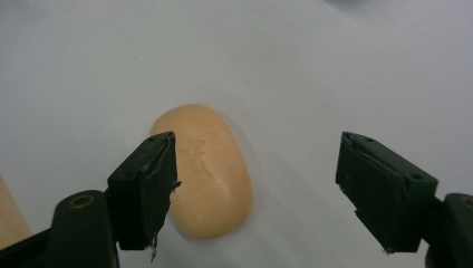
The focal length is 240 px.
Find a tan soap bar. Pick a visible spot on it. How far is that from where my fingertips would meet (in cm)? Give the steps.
Where the fingertips would meet: at (255, 147), depth ≈ 11.2 cm
Tan soap bar: at (212, 198), depth ≈ 14.6 cm
Forward = object depth - fingertip depth = 14.6 - 11.2 = 3.4 cm
Right of the fingertips ≈ -2.3 cm
Down from the fingertips ≈ 3.2 cm
Total distance = √(forward² + right² + down²) = √(3.4² + (-2.3)² + 3.2²) = 5.2 cm
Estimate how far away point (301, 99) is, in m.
0.200
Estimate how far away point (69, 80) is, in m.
0.202
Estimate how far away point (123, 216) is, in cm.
6.6
